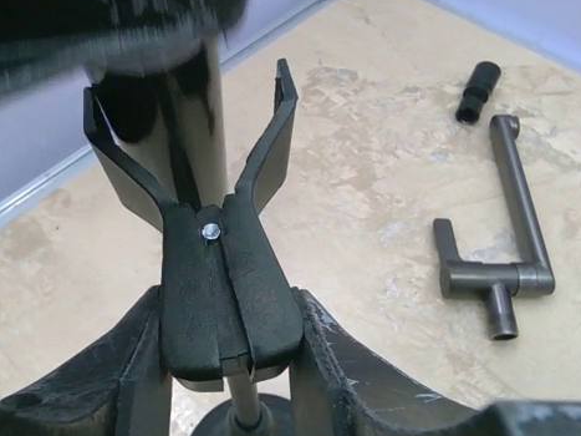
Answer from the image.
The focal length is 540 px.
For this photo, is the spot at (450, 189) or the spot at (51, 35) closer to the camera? The spot at (51, 35).
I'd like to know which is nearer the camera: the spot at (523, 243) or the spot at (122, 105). The spot at (122, 105).
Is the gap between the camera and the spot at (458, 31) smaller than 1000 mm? Yes.
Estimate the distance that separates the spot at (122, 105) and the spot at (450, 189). 439 mm.
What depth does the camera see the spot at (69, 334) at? 434 mm.
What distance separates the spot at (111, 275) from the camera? 467 mm.
